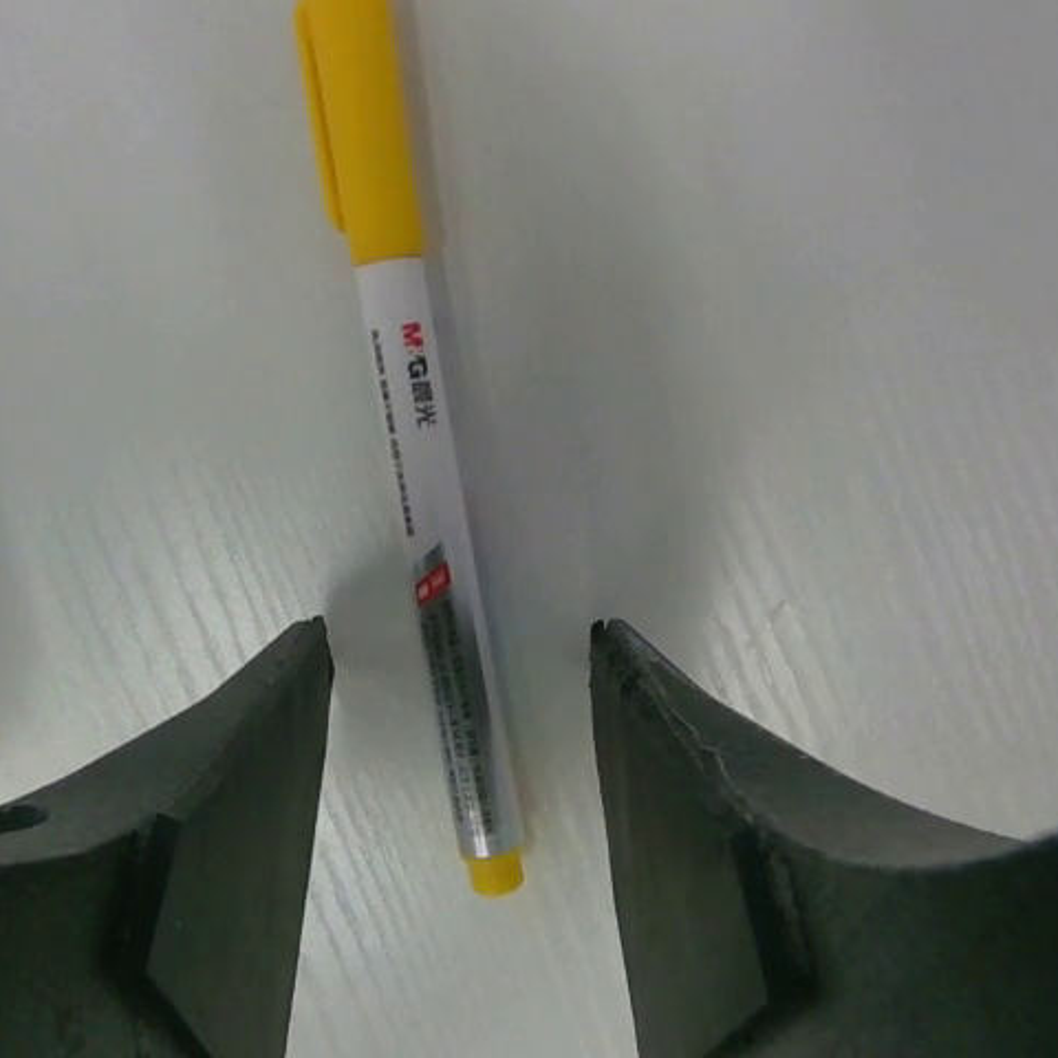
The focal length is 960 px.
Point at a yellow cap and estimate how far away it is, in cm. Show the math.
Location: (393, 232)
Edge pixels: (313, 135), (405, 122)
Span in the image = sqrt((405 - 313)**2 + (135 - 122)**2) = 93 px
Actual span ~ 1.4 cm
Depth = focal length * actual span / span in the image = 960 * 1.4 / 93 = 14.5 cm
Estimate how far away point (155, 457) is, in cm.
15.3
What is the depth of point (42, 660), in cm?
16.0
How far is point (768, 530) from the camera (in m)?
0.147
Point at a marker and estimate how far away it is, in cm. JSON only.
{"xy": [340, 54], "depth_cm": 13.4}
